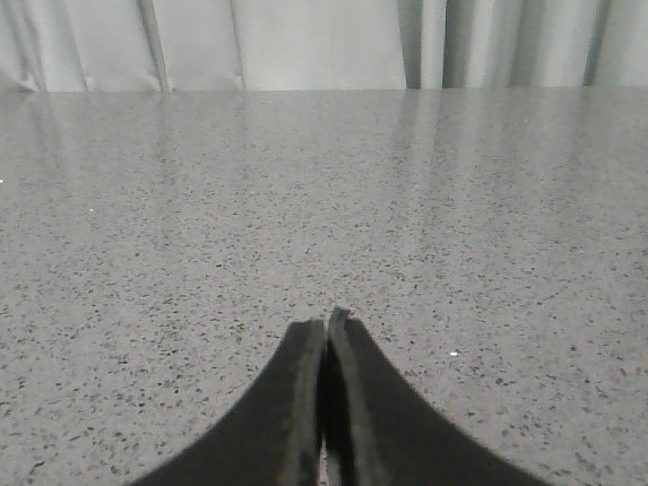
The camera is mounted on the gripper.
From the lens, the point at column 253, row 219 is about 346 mm away.
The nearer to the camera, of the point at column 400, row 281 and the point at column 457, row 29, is the point at column 400, row 281.
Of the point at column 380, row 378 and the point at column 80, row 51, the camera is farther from the point at column 80, row 51.
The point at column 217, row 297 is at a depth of 269 mm.
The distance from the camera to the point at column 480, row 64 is 669 mm.
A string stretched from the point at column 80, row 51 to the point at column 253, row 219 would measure 419 mm.
